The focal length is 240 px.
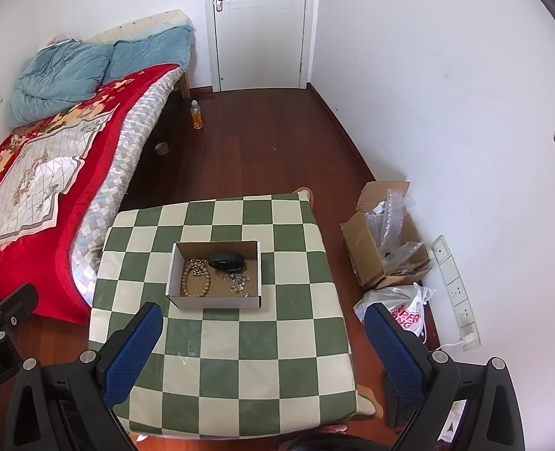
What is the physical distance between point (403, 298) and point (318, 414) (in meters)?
0.542

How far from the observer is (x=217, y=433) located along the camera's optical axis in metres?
0.300

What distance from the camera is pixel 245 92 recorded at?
2.019 m

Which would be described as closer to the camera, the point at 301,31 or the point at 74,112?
the point at 74,112

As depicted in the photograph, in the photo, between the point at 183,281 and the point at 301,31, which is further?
the point at 301,31

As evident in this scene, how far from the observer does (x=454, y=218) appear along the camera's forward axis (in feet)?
2.247

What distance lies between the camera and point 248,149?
1.446m

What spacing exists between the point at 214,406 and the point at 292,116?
183.3cm

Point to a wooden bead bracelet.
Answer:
(195,279)

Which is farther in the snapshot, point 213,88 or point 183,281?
point 213,88

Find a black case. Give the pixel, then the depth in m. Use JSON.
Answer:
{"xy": [226, 261], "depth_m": 0.467}

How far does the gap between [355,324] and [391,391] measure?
0.314m

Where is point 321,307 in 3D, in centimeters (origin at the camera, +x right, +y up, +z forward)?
(8.9, -16.3, 46.4)

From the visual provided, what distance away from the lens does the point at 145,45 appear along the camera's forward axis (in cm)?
130.4

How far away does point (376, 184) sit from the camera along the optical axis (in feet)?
2.874

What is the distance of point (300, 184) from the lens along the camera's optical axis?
4.212 ft

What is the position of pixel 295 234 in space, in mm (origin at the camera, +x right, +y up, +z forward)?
(43, -21, 566)

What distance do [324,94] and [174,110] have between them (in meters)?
1.270

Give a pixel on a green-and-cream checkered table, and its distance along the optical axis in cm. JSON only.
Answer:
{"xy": [226, 361], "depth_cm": 38.8}

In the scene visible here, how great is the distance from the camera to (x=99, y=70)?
3.768ft
